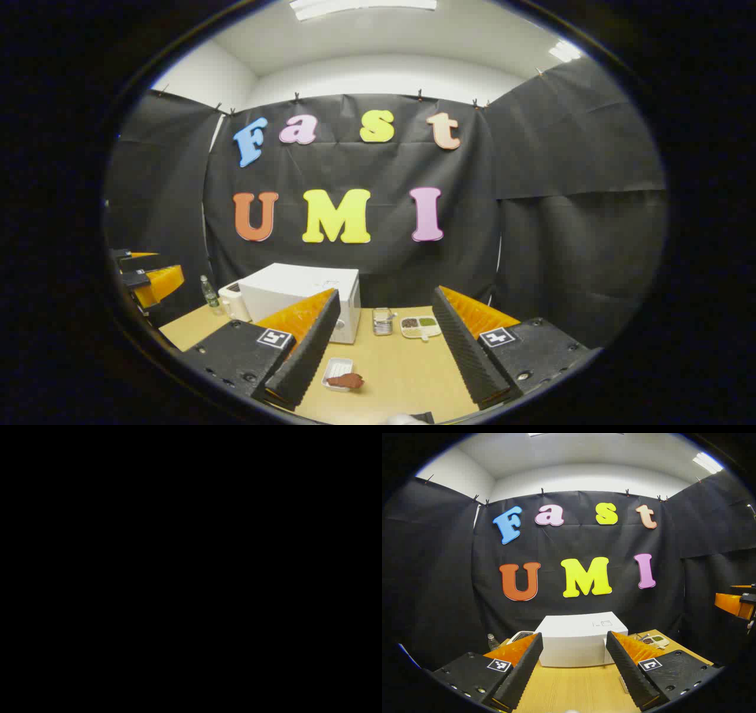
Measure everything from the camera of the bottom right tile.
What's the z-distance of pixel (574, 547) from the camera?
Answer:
Roughly 35.7 in from the viewpoint.
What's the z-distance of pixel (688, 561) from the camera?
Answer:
Roughly 28.1 in from the viewpoint.
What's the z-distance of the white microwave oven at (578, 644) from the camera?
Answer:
Roughly 17.1 in from the viewpoint.
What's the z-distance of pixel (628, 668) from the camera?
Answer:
Roughly 2.5 in from the viewpoint.
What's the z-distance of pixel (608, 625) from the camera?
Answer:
Roughly 19.6 in from the viewpoint.
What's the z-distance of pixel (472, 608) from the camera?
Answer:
Roughly 28.4 in from the viewpoint.
